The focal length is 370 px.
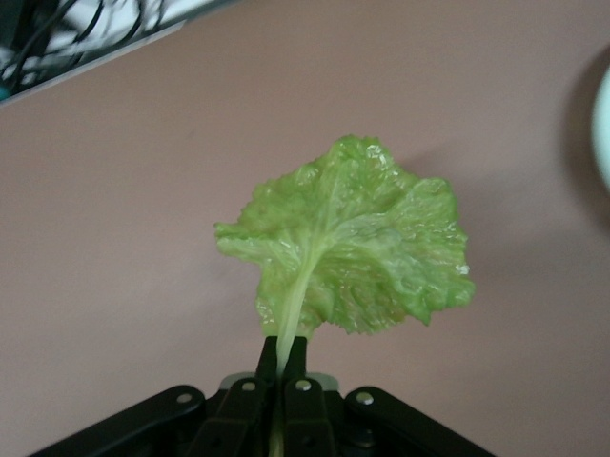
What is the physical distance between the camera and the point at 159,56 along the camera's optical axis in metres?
0.365

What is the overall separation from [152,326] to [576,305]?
380 mm

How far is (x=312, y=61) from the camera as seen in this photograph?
0.341 m

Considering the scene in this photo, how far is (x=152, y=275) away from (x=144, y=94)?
0.592ft

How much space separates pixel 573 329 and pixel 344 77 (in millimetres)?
292

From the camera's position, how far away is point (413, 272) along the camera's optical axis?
0.158 m

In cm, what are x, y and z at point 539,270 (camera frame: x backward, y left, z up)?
(-30.8, -19.5, -3.2)

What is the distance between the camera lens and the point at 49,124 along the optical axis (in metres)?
0.382

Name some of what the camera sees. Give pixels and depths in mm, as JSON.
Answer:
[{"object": "leaf", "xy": [353, 249], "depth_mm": 163}]

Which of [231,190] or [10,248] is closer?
[231,190]

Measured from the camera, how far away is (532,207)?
30.9 cm

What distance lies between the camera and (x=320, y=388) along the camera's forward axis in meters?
0.117

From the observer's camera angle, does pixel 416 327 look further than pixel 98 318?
No

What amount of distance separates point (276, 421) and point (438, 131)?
0.280m

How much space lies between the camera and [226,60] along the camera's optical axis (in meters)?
0.354

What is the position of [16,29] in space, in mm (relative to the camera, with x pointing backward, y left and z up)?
(-381, 302, 210)

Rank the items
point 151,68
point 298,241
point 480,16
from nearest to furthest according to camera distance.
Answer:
point 298,241 → point 480,16 → point 151,68

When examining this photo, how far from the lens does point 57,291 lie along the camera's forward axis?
0.376 meters
